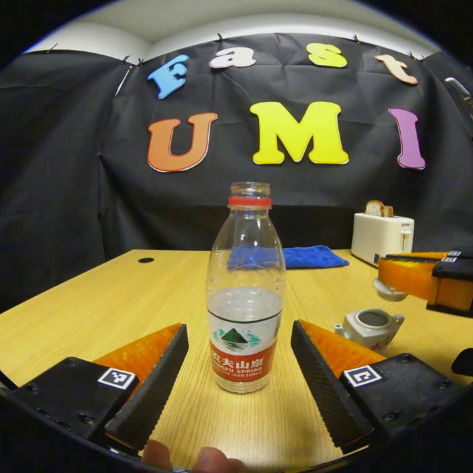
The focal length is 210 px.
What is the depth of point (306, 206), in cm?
64.1
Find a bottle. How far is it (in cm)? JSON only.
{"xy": [245, 274], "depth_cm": 13.2}
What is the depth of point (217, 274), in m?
0.14
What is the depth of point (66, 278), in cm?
58.3
